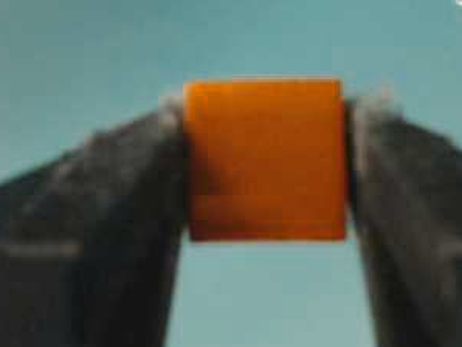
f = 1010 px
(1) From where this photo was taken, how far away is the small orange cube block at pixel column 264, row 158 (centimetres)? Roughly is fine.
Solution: 14 cm
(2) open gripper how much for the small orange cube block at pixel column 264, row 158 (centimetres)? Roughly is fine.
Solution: 2 cm
